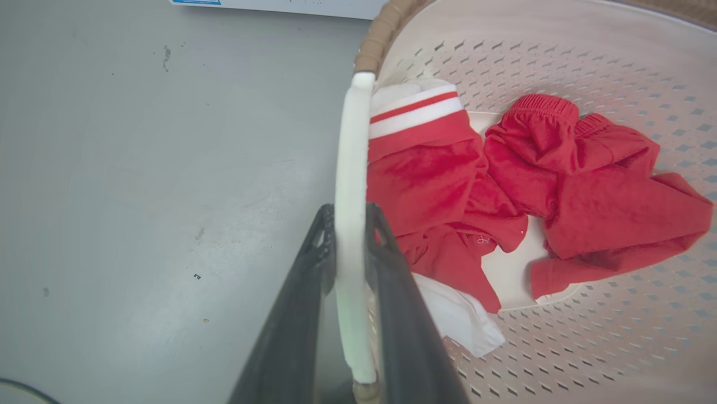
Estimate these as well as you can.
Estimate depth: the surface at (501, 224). Approximately 259 mm.
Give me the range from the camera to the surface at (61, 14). Approximately 441 mm.
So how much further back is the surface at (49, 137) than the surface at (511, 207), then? Approximately 170 mm.
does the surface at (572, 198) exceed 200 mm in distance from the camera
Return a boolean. True
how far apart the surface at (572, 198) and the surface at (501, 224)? Approximately 63 mm.
